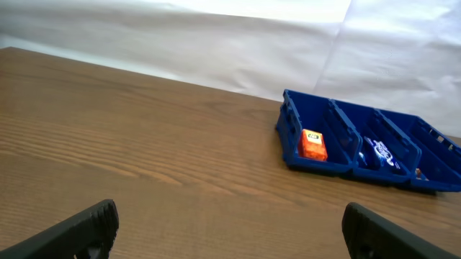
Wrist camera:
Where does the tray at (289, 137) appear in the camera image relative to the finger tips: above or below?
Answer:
above
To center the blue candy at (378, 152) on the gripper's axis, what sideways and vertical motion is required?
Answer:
right 23.9 cm, down 13.4 cm
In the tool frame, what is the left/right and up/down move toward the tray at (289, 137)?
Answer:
right 9.1 cm, down 11.3 cm
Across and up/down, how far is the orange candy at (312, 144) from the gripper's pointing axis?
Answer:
right 12.7 cm, down 11.8 cm
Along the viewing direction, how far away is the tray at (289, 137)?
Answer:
~39.6 cm
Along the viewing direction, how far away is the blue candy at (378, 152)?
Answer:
~38.9 cm
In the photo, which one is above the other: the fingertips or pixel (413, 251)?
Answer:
the fingertips
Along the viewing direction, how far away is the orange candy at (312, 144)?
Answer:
~38.4 cm
